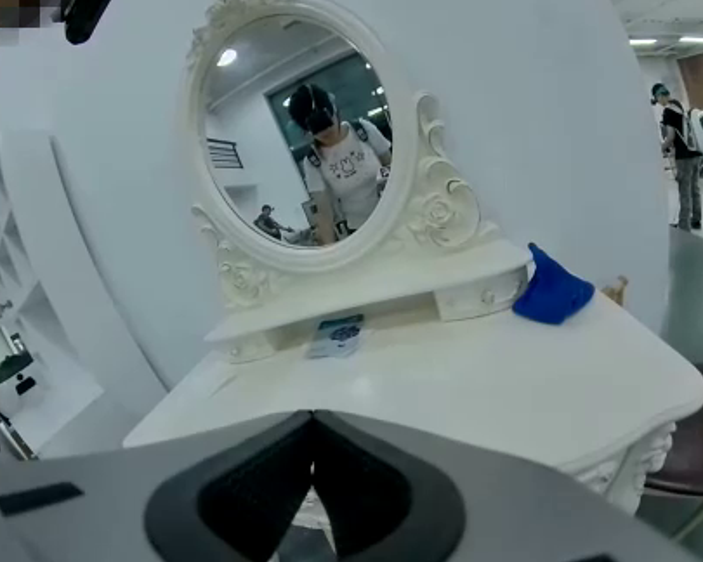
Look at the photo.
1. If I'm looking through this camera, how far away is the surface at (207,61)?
That's 45.9 cm.
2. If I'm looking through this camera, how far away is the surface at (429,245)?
That's 55.4 cm.
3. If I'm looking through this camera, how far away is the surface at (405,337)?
That's 50.5 cm.
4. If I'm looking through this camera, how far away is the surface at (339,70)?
That's 47.2 cm.
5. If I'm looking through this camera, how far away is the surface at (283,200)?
That's 59.5 cm.
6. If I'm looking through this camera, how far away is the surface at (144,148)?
That's 59.1 cm.
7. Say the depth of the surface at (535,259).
42.0 cm, roughly.
